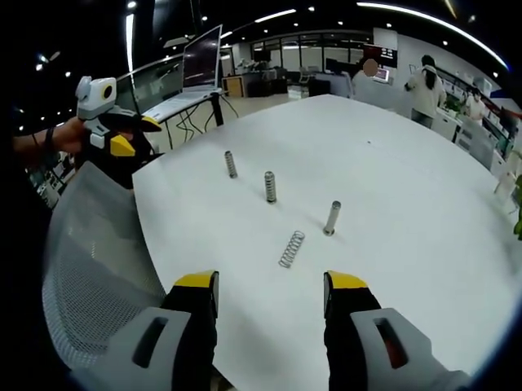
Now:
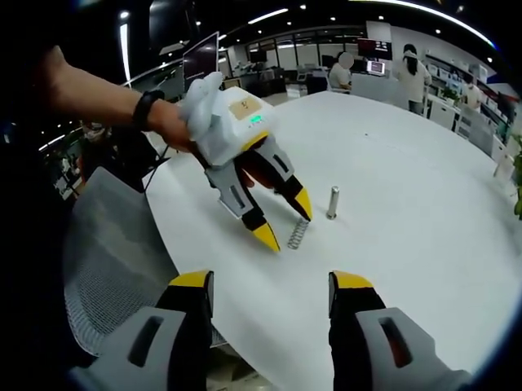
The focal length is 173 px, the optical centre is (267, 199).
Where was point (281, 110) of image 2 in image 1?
[281, 111]
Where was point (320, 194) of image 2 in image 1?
[319, 207]
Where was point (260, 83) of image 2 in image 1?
[262, 82]
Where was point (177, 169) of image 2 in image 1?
[168, 166]
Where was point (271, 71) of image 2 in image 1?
[273, 71]
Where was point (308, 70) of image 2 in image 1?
[311, 72]
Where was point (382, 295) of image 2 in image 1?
hidden
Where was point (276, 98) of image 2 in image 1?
[277, 99]
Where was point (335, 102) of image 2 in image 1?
[337, 106]
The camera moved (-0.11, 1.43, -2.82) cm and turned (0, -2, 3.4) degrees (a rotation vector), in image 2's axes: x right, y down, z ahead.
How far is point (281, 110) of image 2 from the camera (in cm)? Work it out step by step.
Match in image 1: (281, 111)
Lens distortion: too large to triangulate
Depth ≈ 71.4 cm
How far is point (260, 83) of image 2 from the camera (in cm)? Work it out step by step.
Match in image 1: (262, 82)
Lens distortion: too large to triangulate
Depth ≈ 425.2 cm
